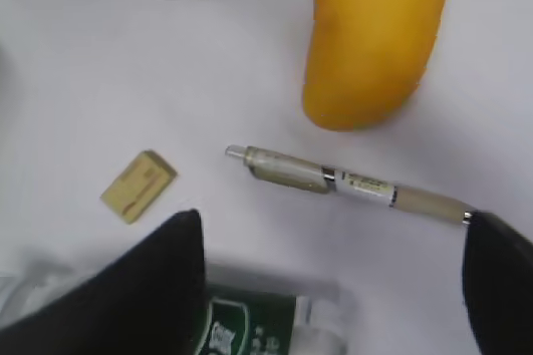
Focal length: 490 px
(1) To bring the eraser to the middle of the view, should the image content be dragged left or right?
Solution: right
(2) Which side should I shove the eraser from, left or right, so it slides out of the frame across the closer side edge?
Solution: right
